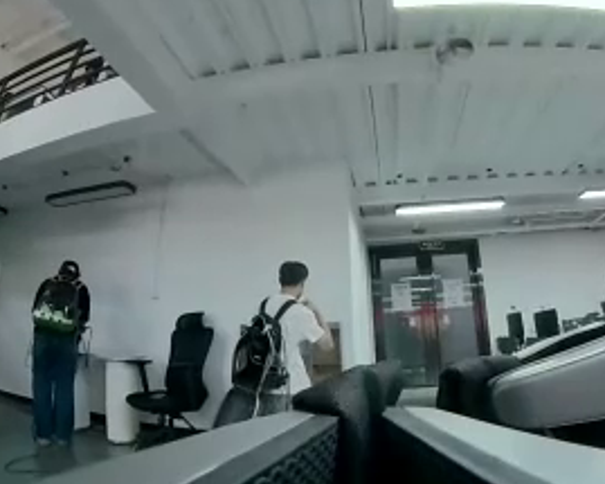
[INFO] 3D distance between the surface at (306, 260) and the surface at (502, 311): 294 cm.
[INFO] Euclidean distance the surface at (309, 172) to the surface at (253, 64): 135 cm.
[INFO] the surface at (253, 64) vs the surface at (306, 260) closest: The surface at (253, 64).
